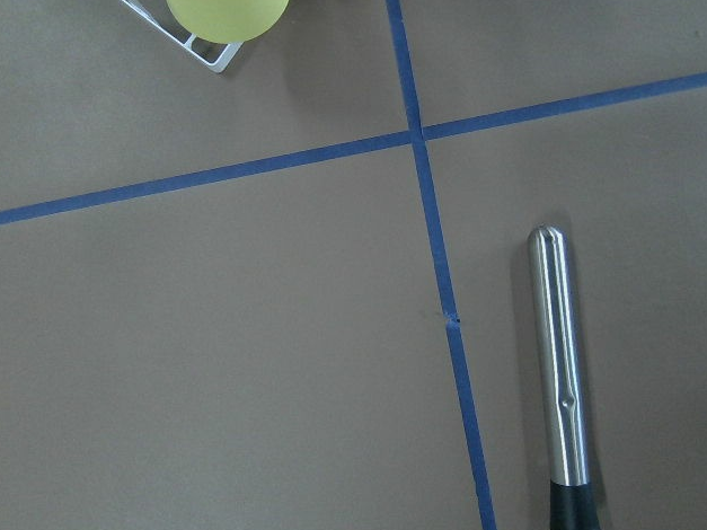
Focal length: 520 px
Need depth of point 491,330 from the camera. 0.374 metres.
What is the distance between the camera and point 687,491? 0.363 metres.
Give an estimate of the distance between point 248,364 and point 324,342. 0.059 metres.
